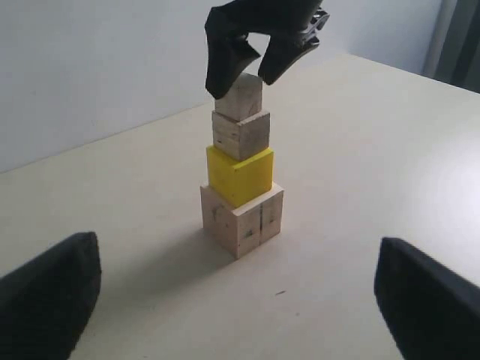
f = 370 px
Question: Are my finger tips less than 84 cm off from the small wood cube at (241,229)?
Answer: yes

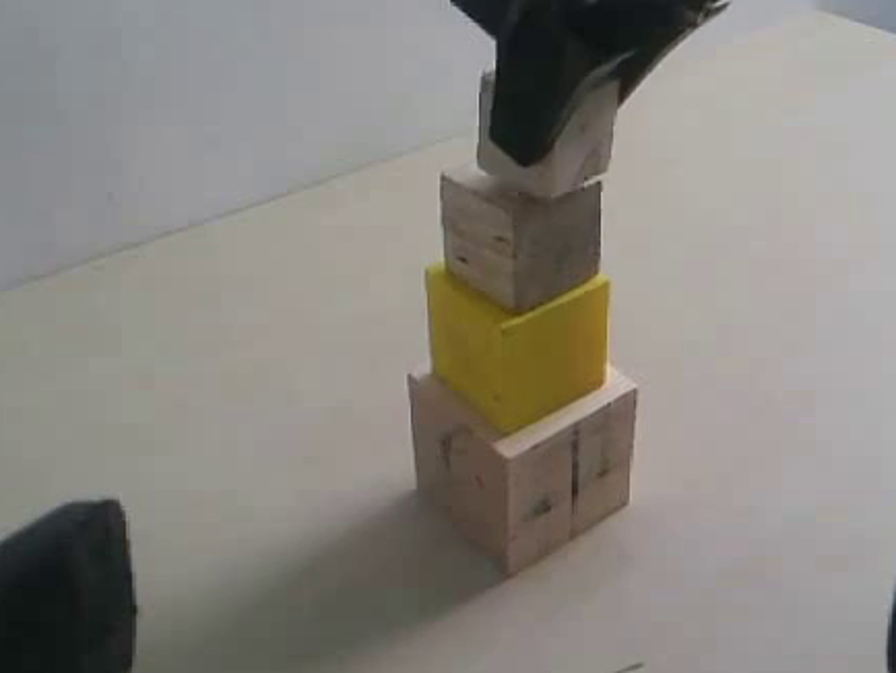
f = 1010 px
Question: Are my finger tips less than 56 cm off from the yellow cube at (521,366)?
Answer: yes

